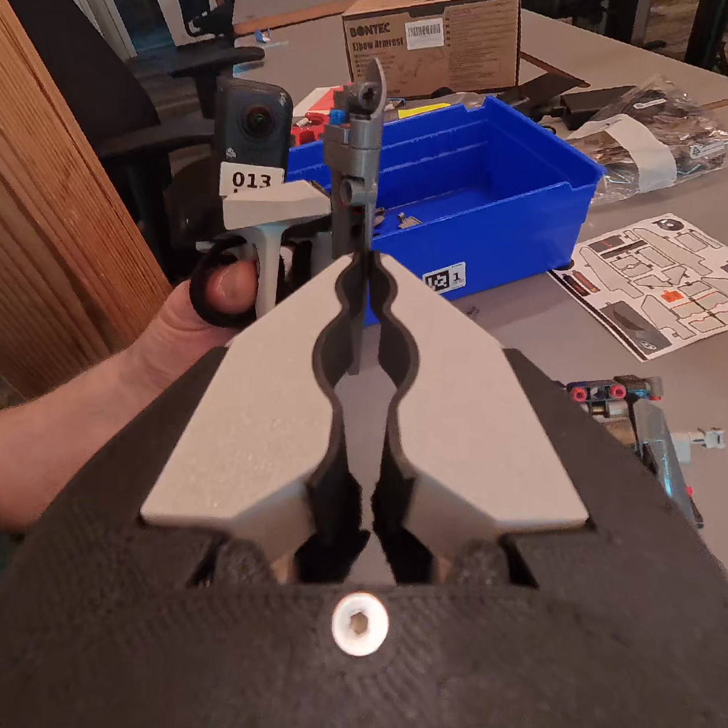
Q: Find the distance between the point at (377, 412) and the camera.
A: It's about 0.374m away.
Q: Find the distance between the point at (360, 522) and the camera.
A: It's about 0.322m away.
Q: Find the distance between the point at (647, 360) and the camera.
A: It's about 0.362m away.
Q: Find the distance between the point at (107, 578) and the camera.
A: It's about 0.061m away.
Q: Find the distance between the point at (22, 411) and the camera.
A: It's about 0.348m away.
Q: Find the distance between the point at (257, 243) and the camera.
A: It's about 0.188m away.
